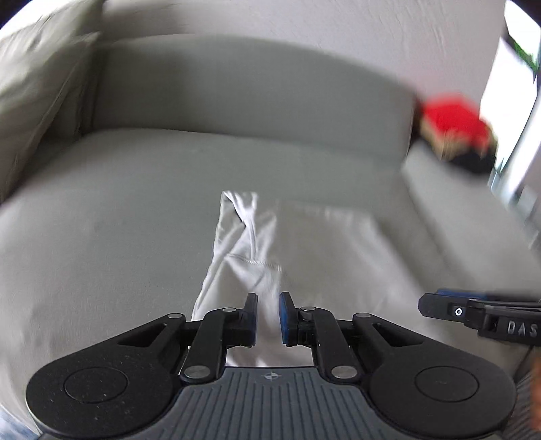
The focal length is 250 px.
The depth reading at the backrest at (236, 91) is 513 millimetres.
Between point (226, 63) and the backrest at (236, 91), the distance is 81 millimetres.
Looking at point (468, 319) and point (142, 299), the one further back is point (142, 299).
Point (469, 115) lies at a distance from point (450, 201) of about 290 millimetres.
